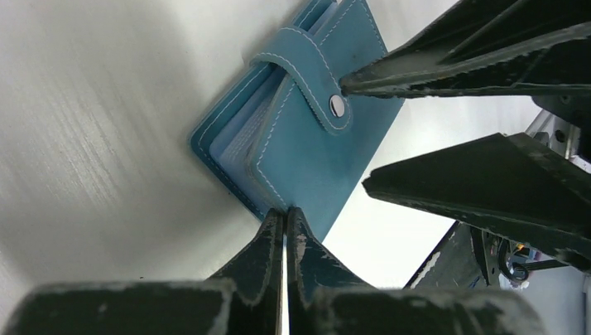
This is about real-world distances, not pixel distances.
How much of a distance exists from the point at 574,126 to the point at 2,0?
20.7 centimetres

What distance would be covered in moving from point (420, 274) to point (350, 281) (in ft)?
0.665

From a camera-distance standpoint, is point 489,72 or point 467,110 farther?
point 467,110

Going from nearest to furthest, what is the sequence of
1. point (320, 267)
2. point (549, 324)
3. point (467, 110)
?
1. point (320, 267)
2. point (467, 110)
3. point (549, 324)

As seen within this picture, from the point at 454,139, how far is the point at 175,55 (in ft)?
0.738

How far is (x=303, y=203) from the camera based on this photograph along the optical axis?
0.144 m

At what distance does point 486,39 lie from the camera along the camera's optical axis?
11.6cm

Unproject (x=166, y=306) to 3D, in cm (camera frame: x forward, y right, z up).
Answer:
(3.2, -1.2, -1.3)

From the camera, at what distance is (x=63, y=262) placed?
4.27 inches

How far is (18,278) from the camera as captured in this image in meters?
0.101

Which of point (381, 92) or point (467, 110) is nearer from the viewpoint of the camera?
point (381, 92)

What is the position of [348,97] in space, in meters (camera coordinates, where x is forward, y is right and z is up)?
(0.156, 0.023, 0.030)

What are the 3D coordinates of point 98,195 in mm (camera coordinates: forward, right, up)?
(114, -64, -9)

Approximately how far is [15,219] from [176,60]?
0.234 ft

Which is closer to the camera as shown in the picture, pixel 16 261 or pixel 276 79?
pixel 16 261

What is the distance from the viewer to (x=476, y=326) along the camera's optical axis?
3.1cm

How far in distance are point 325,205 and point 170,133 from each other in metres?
0.070

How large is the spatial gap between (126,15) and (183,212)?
7.1 cm

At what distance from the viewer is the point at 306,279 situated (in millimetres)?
77

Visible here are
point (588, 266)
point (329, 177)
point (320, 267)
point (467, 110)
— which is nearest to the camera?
point (320, 267)

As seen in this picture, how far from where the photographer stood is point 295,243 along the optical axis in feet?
0.335

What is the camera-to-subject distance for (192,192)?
0.446 ft

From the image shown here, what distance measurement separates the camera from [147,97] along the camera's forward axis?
12.3 centimetres
